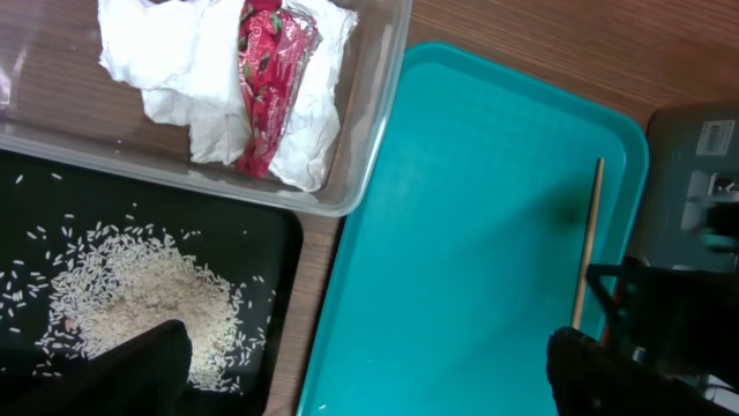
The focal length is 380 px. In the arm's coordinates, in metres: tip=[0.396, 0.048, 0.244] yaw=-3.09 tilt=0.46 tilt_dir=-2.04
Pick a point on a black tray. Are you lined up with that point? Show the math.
Black tray: at (96, 195)
Where the gripper would land: (302, 231)
Error right in the image ~ -0.163 m
Error up in the image ~ 0.031 m
Image right, in the arm's axes = (cos(yaw), sin(yaw)) = (cos(-3.09), sin(-3.09)) = (-0.999, -0.052)
Image up, in the arm's axes = (-sin(yaw), cos(yaw)) = (0.052, -0.999)
Move = error right * image right + error up * image up = -0.163 * (-0.999, -0.052) + 0.031 * (0.052, -0.999) = (0.164, -0.022) m
Target = tip + move = (0.396, 0.048) + (0.164, -0.022) = (0.560, 0.026) m
Distance to move = sqrt(0.164**2 + (-0.022)**2) = 0.165 m
Lined up (within 0.02 m)? 0.165 >= 0.02, so no
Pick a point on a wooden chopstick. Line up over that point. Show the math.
Wooden chopstick: at (602, 161)
Where the gripper would land: (302, 231)
Error right in the image ~ 0.316 m
Error up in the image ~ 0.070 m
Image right, in the arm's axes = (cos(yaw), sin(yaw)) = (cos(-3.09), sin(-3.09)) = (-0.999, -0.052)
Image up, in the arm's axes = (-sin(yaw), cos(yaw)) = (0.052, -0.999)
Move = error right * image right + error up * image up = 0.316 * (-0.999, -0.052) + 0.070 * (0.052, -0.999) = (-0.312, -0.086) m
Target = tip + move = (0.396, 0.048) + (-0.312, -0.086) = (0.084, -0.038) m
Distance to move = sqrt((-0.312)**2 + (-0.086)**2) = 0.324 m
Lined up already (within 0.02 m)? 0.324 >= 0.02, so no
